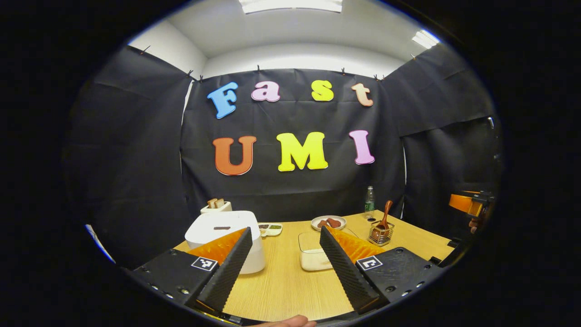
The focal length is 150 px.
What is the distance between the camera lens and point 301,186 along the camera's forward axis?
949mm

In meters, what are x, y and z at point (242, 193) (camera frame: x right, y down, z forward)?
(-0.319, 0.209, 0.910)

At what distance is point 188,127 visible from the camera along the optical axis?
0.871 metres

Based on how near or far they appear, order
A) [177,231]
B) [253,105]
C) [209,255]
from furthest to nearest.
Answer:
[253,105] → [177,231] → [209,255]

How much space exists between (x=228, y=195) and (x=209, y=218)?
0.443 metres

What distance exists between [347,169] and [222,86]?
1.255 metres

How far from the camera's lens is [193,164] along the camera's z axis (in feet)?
2.840

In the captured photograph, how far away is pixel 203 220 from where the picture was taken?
0.438 m

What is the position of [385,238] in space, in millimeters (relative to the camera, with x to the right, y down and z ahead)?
(381, 327, 416)

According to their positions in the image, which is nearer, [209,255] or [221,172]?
[209,255]

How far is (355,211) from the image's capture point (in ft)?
2.981

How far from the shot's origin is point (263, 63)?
3.316 feet

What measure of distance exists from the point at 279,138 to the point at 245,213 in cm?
62.8

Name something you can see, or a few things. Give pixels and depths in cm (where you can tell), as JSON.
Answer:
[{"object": "light wood-grain table", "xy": [282, 281]}, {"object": "green-labelled plastic bottle", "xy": [370, 202], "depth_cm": 70.7}, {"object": "white toaster", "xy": [216, 206], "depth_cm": 65.6}, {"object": "closed white rice cooker", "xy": [250, 255]}, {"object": "wire chopstick holder", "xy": [380, 234]}]

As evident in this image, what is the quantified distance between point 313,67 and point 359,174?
1096 millimetres

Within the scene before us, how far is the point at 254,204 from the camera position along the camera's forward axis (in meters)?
0.910

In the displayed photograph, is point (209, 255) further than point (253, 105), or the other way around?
point (253, 105)

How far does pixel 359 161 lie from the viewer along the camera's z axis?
3.043 ft
